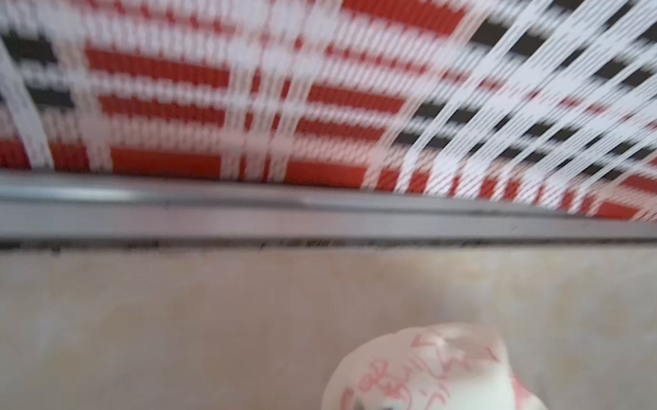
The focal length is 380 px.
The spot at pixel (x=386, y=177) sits 32.5 cm from the camera.
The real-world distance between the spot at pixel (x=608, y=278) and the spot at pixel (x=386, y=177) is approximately 24.5 cm.
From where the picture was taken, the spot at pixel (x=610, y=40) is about 22.4 cm away.
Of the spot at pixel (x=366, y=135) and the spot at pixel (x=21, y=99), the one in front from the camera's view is the spot at pixel (x=21, y=99).
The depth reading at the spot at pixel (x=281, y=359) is 22.6 cm.
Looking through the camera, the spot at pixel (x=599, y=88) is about 26.3 cm away.
